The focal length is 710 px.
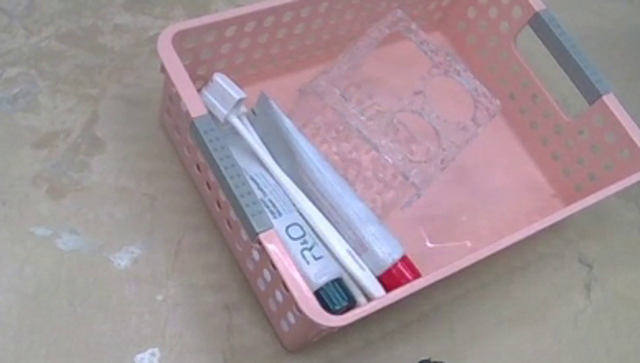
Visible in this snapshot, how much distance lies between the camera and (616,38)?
0.715 m

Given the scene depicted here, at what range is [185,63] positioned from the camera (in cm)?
46.7

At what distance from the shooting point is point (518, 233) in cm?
44.6

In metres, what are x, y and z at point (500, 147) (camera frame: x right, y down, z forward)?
(0.142, -0.025, 0.593)

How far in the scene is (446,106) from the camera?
59.1 centimetres

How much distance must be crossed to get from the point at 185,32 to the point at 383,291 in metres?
0.207

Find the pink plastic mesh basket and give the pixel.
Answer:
[588, 177]

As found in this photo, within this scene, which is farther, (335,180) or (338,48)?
(338,48)

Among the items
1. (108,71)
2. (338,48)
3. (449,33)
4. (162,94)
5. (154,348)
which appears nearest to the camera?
(154,348)

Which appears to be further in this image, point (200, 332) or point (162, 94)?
point (162, 94)

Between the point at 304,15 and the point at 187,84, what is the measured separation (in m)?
0.119

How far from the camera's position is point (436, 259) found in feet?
1.697

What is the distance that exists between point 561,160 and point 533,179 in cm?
2.5

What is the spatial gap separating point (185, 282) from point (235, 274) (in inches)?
1.33

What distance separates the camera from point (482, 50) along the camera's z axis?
60.6 centimetres

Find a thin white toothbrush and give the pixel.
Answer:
[226, 103]

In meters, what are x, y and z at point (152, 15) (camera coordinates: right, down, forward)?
(-0.128, -0.125, 0.544)

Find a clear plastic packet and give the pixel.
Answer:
(398, 111)

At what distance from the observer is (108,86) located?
499 millimetres

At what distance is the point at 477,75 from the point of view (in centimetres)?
61.6
